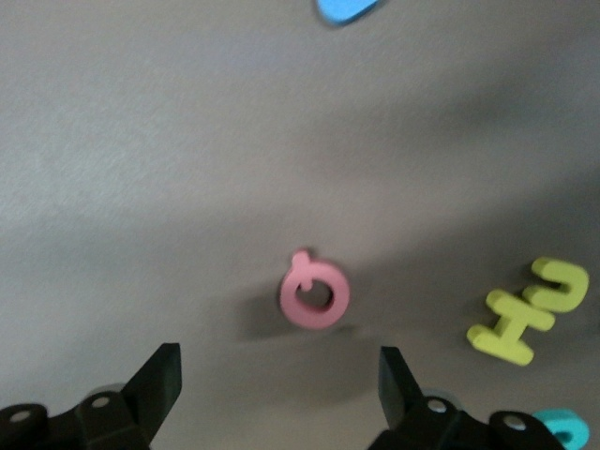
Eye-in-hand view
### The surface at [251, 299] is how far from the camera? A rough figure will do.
0.18 m

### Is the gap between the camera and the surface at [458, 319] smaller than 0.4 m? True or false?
true

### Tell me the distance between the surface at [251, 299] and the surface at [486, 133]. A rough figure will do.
0.13 m

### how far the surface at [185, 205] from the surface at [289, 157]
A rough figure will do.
0.05 m

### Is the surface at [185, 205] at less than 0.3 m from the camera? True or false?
true

